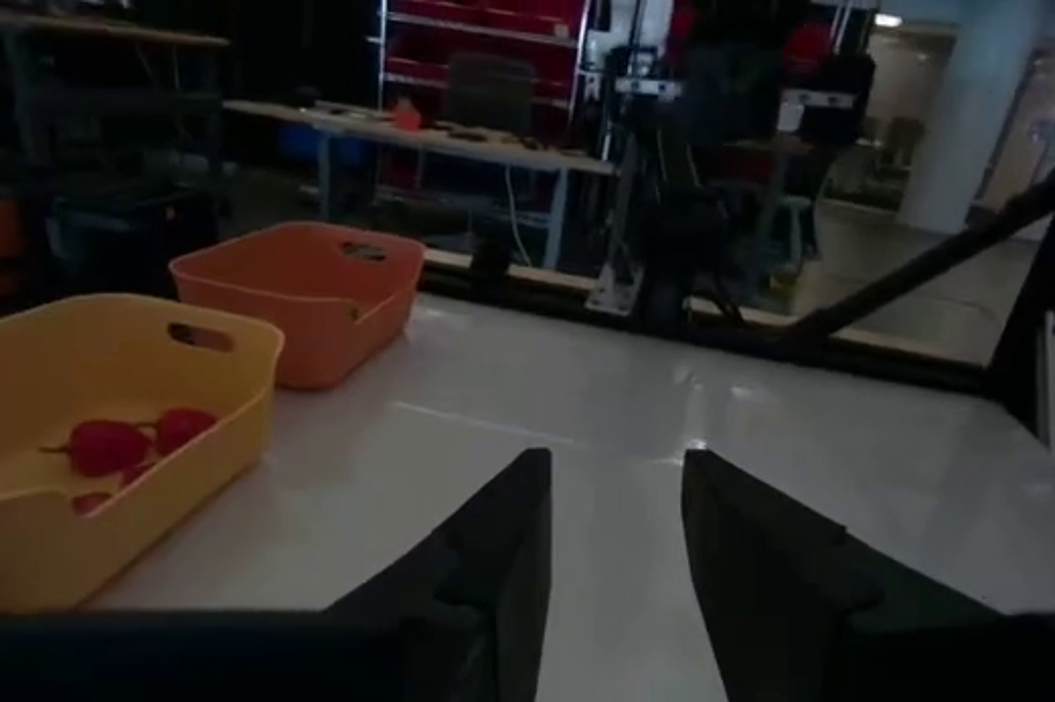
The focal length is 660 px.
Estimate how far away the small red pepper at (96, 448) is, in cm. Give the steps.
True size ≈ 3.2 cm
Edges: (96, 421), (96, 476)
Apparent size = 476 - 421 = 55 px
Depth = focal length × true size / apparent size = 660 × 3.2 / 55 = 38.4 cm
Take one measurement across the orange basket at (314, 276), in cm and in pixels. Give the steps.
True size ≈ 18.6 cm
Edges: (180, 284), (405, 321)
Apparent size = √((405 - 180)² + (321 - 284)²) = 228 px
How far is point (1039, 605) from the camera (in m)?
0.393
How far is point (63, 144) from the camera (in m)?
2.852
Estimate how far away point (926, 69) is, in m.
3.667
